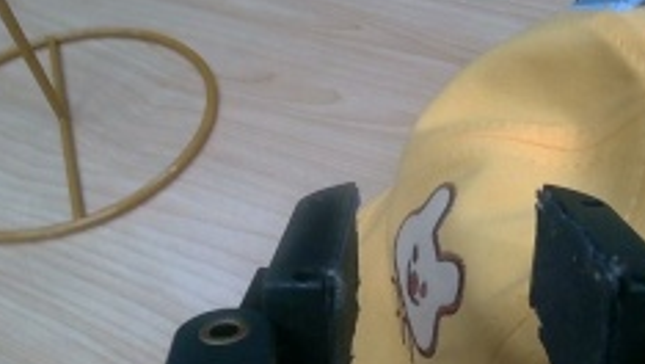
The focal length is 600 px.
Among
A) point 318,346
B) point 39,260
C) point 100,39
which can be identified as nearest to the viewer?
point 318,346

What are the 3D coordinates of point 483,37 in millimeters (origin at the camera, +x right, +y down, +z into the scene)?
(98, -87, 356)

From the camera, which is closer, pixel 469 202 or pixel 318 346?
pixel 318 346

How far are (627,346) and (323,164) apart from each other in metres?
0.236

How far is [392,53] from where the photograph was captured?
353 millimetres

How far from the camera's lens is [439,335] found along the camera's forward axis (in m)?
0.151

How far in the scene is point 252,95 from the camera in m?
0.340

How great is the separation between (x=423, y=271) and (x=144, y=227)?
0.166 meters

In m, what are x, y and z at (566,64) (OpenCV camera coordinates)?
(0.065, -0.031, 0.154)

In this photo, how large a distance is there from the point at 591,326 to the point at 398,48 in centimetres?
29.9

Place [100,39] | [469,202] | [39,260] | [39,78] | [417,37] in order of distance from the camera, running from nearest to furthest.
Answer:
[469,202]
[39,260]
[39,78]
[417,37]
[100,39]

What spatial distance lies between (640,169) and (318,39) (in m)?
0.270

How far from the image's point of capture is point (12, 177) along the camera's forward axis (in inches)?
12.34

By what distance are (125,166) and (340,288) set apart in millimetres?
257

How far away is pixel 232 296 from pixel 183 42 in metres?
0.186

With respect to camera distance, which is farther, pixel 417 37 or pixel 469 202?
pixel 417 37

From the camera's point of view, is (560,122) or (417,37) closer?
(560,122)

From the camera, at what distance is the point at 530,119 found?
0.161 meters

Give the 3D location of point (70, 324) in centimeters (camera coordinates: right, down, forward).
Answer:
(-10.2, 5.8, 25.4)

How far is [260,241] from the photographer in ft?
0.893

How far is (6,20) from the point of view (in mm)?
292

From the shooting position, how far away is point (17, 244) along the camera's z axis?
28.6 cm

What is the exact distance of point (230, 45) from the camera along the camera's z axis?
37.1 cm
